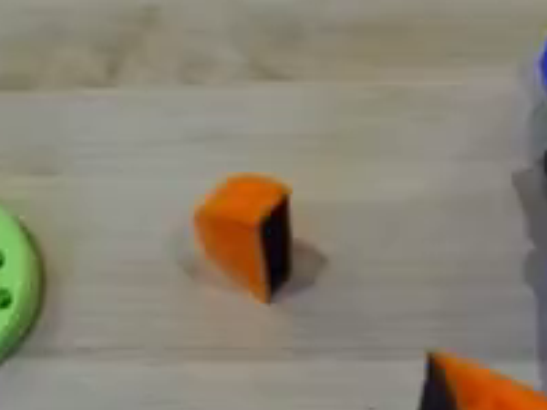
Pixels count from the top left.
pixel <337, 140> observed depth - 47.4 cm
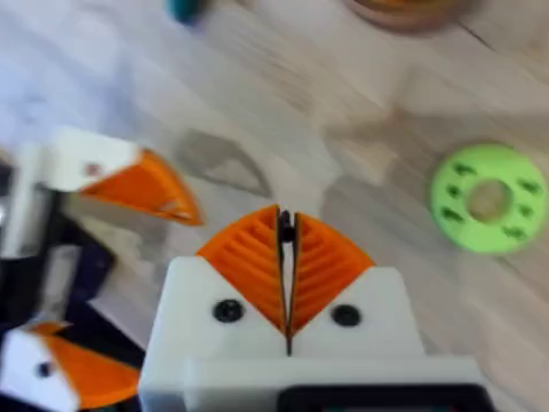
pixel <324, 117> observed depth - 38.4 cm
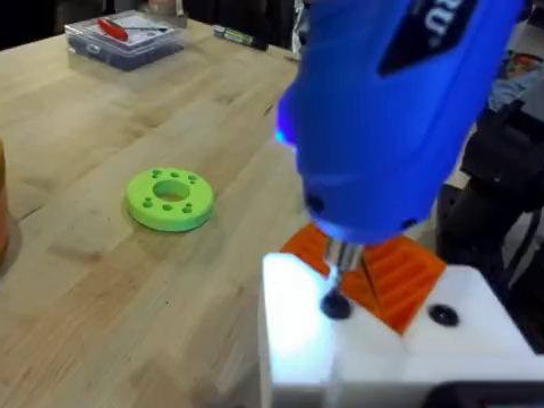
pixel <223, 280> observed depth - 36.9 cm
